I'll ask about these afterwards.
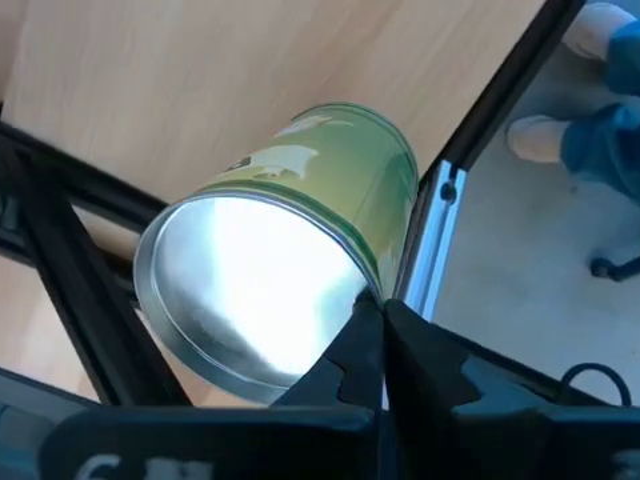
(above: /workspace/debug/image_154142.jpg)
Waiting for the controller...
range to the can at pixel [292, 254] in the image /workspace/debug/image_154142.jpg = 0.116 m.
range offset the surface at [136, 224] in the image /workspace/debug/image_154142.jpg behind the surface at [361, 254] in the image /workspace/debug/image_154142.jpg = 0.156 m.
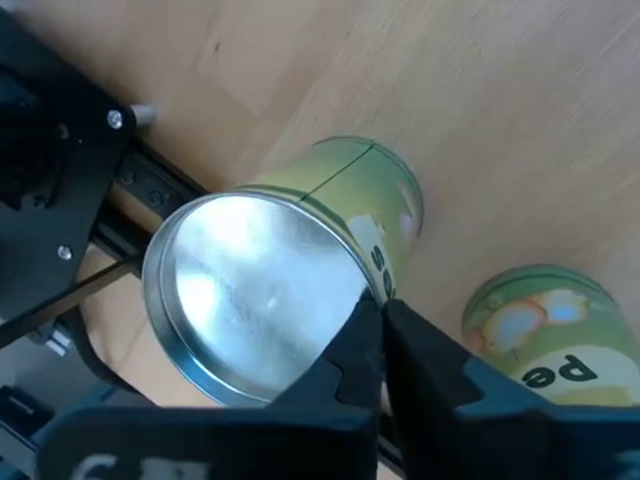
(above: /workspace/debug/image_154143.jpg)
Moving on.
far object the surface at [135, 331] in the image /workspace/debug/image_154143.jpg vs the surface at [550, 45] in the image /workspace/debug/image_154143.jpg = The surface at [135, 331] in the image /workspace/debug/image_154143.jpg.
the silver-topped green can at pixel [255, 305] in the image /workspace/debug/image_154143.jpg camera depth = 0.139 m.
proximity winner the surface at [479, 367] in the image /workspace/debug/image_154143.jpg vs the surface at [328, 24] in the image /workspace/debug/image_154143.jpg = The surface at [479, 367] in the image /workspace/debug/image_154143.jpg.
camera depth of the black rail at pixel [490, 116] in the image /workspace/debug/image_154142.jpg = 0.256 m.
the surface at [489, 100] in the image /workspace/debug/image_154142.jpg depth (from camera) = 0.250 m.
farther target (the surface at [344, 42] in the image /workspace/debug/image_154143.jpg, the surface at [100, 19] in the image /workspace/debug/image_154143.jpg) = The surface at [100, 19] in the image /workspace/debug/image_154143.jpg.
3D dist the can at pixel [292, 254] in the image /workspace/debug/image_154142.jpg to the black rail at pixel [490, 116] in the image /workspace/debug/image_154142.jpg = 0.194 m.
